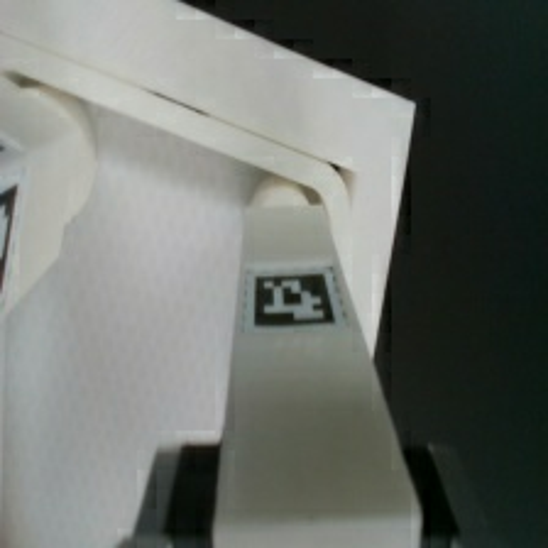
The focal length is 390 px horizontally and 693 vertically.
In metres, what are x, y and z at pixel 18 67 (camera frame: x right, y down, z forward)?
(-0.099, -0.043, 0.147)

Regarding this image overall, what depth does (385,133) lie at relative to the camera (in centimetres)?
16.0

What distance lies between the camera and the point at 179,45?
147 mm

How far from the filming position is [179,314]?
193mm

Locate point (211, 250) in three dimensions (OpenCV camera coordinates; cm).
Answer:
(-3.3, -0.5, 18.9)

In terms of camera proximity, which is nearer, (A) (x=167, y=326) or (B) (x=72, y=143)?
(B) (x=72, y=143)

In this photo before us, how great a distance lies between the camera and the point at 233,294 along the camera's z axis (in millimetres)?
194

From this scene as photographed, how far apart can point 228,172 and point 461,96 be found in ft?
0.378

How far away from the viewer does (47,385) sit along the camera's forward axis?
7.59 inches

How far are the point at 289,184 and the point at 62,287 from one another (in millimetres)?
113

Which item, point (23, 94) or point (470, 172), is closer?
point (23, 94)

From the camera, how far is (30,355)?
0.190 m

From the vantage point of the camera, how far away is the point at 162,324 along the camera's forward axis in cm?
19.3

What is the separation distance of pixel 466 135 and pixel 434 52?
2.9 centimetres

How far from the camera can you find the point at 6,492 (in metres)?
0.200

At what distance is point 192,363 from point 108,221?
56mm

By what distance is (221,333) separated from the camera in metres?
0.197

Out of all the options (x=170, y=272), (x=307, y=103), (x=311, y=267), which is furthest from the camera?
(x=170, y=272)

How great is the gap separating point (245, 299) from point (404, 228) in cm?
12.7

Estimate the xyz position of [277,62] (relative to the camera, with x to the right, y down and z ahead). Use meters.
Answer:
(0.000, -0.046, 0.151)

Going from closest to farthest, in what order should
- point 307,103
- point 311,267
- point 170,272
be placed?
point 311,267 < point 307,103 < point 170,272

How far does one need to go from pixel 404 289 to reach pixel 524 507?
0.116 meters
